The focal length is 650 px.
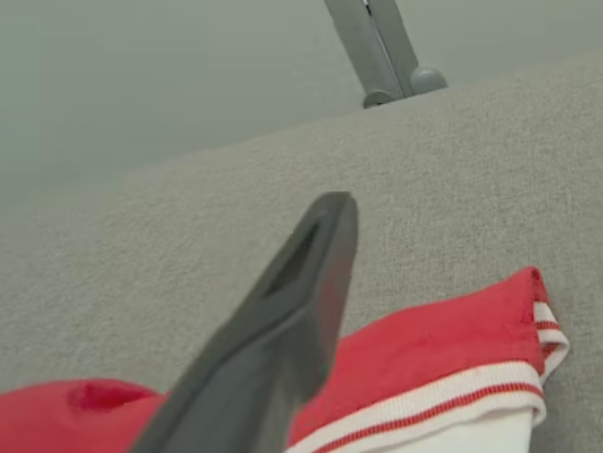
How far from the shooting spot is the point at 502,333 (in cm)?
19.4

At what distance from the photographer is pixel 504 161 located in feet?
1.00

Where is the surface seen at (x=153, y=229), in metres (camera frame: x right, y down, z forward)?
(-0.080, 0.001, 0.399)

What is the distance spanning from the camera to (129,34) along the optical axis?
2.552ft

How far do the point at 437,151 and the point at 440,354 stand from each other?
0.17 metres

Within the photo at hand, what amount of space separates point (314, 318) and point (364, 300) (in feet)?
0.60

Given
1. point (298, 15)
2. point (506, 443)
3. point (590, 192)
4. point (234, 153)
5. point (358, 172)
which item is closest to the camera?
point (506, 443)

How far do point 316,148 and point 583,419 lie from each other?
0.25 meters

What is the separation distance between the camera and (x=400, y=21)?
27.55 inches

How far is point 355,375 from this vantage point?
0.21 meters

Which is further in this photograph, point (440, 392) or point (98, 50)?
point (98, 50)

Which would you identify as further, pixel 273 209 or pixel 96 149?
pixel 96 149

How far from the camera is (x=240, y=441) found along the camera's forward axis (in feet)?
0.24

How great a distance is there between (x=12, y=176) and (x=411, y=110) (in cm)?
70.3

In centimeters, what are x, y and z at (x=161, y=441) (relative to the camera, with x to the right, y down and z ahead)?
(-1.3, 2.1, 7.3)

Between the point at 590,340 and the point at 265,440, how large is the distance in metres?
0.16

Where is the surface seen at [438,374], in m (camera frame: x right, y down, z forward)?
(0.039, 0.043, 0.190)

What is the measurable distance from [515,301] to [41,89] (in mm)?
772

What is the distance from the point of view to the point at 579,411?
191 mm

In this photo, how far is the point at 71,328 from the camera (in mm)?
348

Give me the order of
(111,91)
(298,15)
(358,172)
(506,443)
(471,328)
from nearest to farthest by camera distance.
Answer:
(506,443), (471,328), (358,172), (298,15), (111,91)

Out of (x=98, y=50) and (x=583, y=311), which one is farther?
(x=98, y=50)

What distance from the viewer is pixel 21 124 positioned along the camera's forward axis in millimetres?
893
